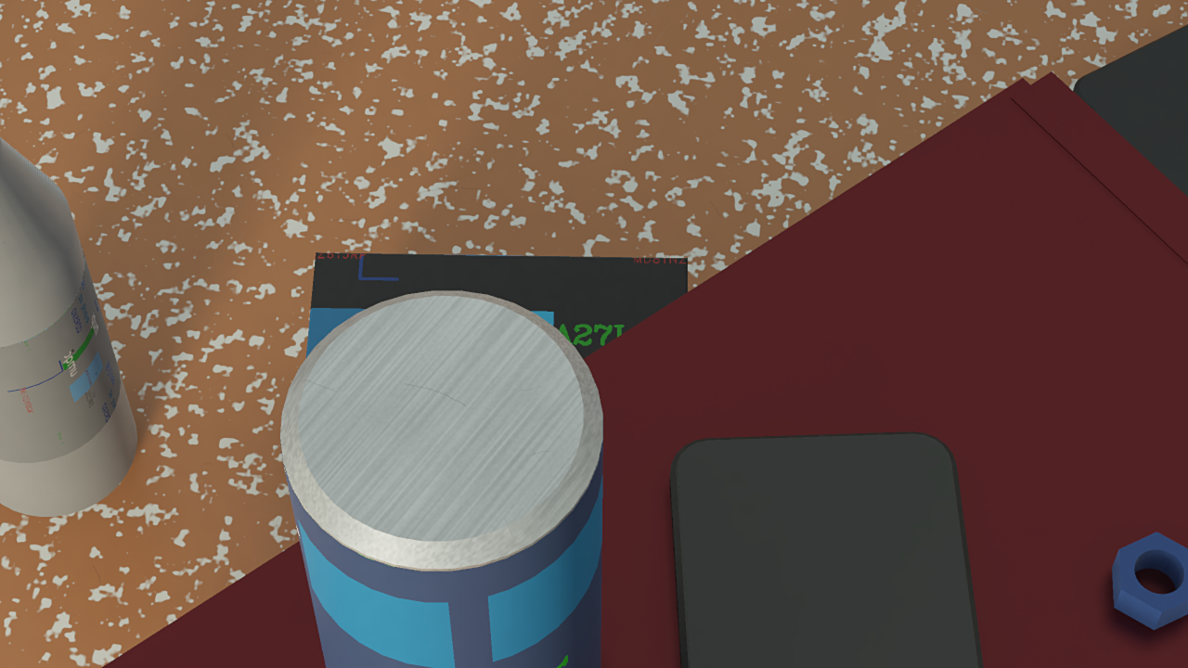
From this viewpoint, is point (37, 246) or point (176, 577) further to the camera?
point (176, 577)

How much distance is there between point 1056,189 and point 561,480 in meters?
0.241

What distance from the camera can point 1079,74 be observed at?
1014 millimetres

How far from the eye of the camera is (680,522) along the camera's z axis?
62.0cm

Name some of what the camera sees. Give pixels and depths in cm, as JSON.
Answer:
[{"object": "nut", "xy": [1139, 597], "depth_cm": 60.7}]

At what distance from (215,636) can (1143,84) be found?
20.70 inches

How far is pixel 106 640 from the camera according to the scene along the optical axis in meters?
0.877

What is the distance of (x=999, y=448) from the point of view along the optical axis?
2.103 feet

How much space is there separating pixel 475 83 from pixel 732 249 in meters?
0.131

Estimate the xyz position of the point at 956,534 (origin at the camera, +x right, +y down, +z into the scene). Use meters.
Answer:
(0.090, 0.050, 0.618)

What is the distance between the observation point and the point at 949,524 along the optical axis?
620mm

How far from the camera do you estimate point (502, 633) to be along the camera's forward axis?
1.706ft

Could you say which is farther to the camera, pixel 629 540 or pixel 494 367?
pixel 629 540

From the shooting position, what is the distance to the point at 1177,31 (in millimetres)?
1012

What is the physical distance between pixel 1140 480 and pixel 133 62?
1.719 ft

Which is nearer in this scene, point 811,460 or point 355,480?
point 355,480

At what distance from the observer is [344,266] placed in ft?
2.856

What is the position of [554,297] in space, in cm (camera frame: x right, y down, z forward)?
(-1.4, -1.3, 86.4)
